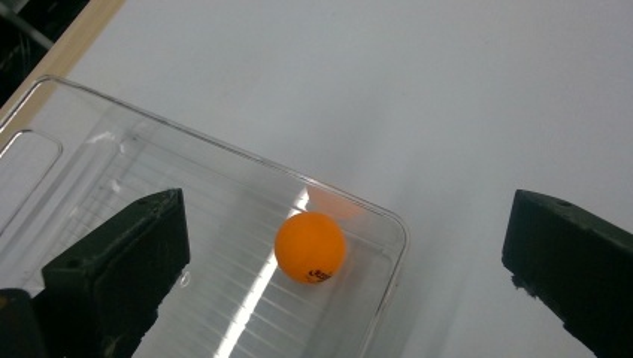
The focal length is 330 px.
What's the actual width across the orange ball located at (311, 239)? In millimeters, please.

Close to 39mm.

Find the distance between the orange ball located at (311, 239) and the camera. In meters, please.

I'd estimate 0.173m.

